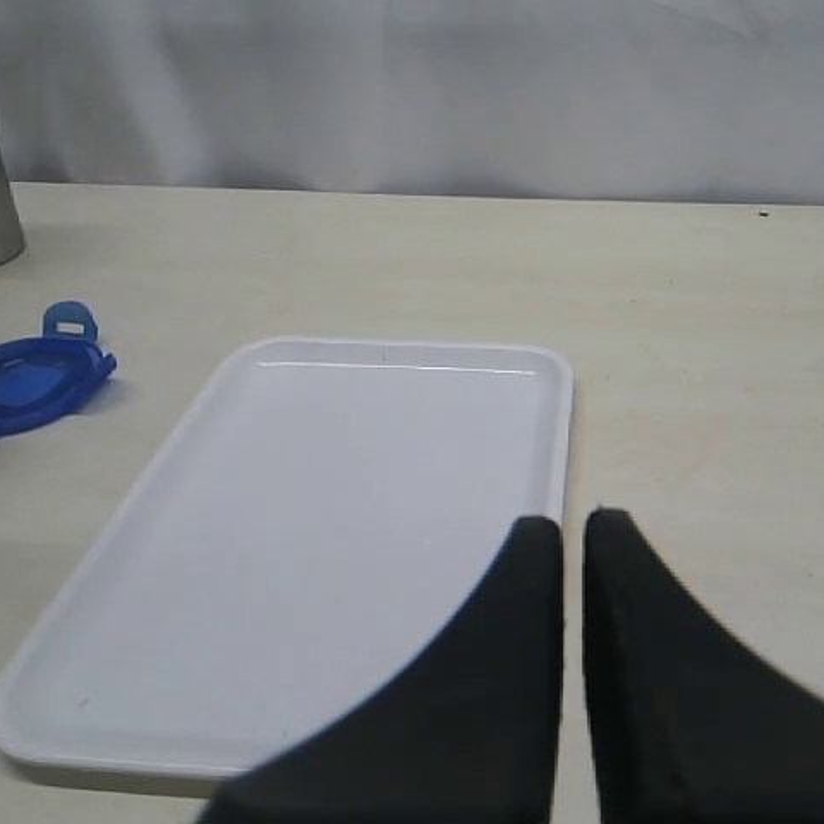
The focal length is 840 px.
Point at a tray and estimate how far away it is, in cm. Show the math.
Location: (337, 490)
Edges: (50, 764), (492, 345)
Size in the image = √((492 - 50)² + (764 - 345)²) = 609 px
Real size ≈ 29.1 cm
Depth = focal length · real size / size in the image = 840 · 29.1 / 609 = 40.1 cm
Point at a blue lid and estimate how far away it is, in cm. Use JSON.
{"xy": [47, 376], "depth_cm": 49.0}
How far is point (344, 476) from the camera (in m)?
0.423
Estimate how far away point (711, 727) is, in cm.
6.3
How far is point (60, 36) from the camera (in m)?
0.690
